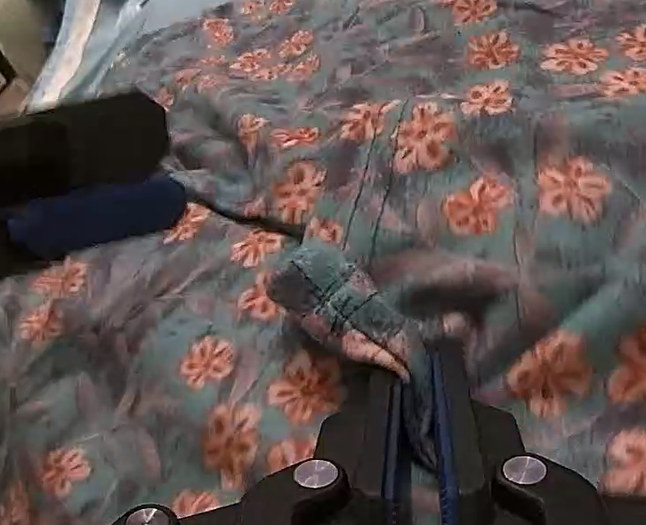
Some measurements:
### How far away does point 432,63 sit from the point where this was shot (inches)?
7.3

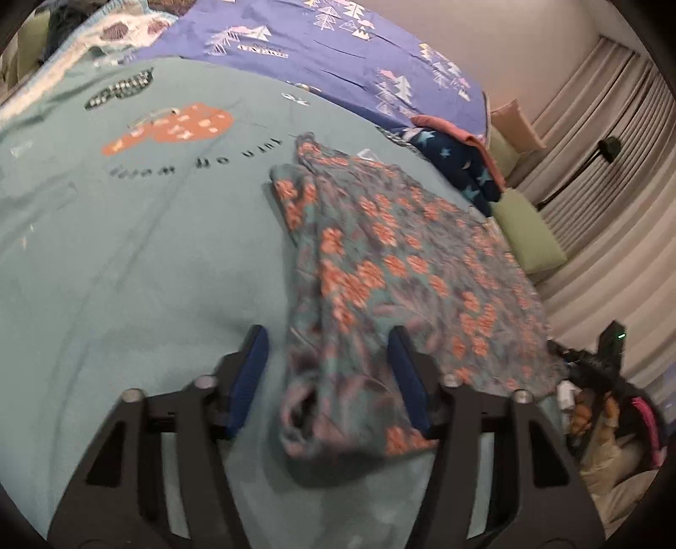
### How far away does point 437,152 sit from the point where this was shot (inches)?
19.2

